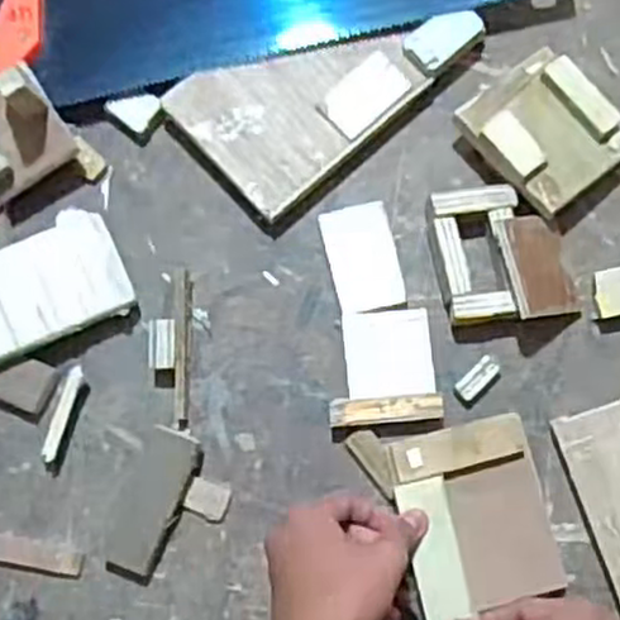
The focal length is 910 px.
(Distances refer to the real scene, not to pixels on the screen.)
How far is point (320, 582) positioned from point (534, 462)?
0.649 feet

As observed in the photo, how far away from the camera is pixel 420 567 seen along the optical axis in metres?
0.586

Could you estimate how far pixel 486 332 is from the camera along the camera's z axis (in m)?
0.634

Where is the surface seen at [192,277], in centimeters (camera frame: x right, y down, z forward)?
(-8.2, -2.2, 66.4)

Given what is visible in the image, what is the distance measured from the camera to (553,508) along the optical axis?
0.623 metres

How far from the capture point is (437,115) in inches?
27.11

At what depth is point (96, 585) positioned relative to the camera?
62.4 cm

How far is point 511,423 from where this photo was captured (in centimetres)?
60.9

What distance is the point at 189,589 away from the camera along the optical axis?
618 millimetres

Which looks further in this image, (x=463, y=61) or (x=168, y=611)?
(x=463, y=61)

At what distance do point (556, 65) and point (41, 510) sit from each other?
484 mm

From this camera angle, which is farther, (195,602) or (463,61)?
(463,61)

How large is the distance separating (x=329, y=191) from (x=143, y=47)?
175 millimetres

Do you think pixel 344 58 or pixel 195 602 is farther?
pixel 344 58

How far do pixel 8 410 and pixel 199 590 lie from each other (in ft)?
0.596

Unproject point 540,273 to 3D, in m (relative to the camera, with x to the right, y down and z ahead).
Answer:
(0.165, -0.025, 0.636)

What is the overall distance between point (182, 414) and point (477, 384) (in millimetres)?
208

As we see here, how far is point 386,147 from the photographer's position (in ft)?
2.258

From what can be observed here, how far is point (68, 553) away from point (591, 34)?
1.775 feet

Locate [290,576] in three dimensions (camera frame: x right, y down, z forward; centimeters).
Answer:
(-1.1, 15.8, 53.2)

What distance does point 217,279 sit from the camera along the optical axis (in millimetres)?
665
